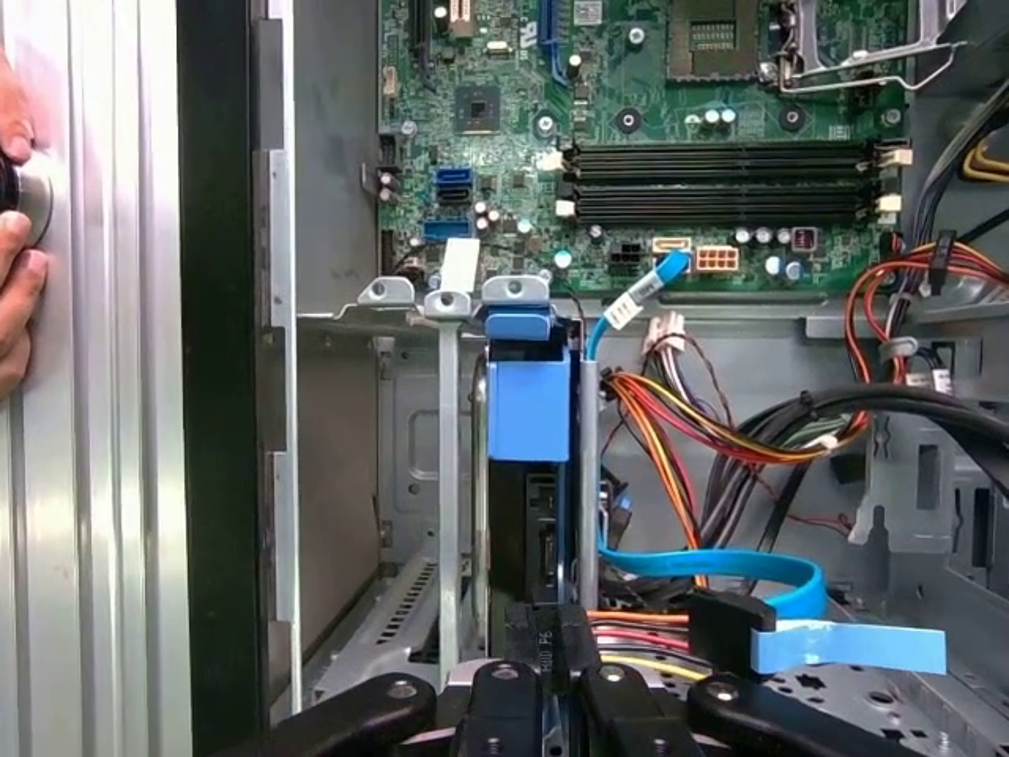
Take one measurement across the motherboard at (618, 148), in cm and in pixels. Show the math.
Physical size: about 23.1 cm
Endpoints: (380, 148), (885, 148)
Apparent size = 885 - 380 = 505 px
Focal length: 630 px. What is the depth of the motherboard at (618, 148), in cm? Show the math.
Distance = focal length * physical size / apparent size = 630 * 23.1 / 505 = 28.8 cm
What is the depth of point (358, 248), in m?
0.284
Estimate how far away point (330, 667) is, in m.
0.202
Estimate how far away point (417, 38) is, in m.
0.300
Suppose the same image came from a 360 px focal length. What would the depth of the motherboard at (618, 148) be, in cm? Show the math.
Distance = focal length * physical size / apparent size = 360 * 23.1 / 505 = 16.5 cm
